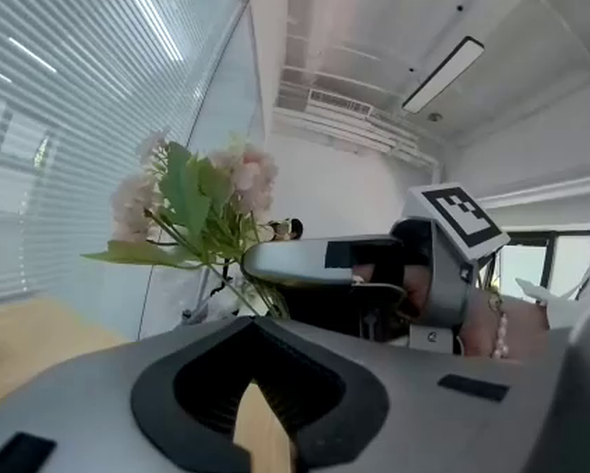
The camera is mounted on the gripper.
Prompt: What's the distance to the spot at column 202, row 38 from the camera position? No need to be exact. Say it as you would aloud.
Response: Sixty-four centimetres

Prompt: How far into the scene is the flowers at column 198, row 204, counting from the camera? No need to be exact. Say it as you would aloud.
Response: Twelve centimetres

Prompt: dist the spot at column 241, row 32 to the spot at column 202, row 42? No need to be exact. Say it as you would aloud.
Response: Fifty-three centimetres

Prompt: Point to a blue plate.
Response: No blue plate in this image

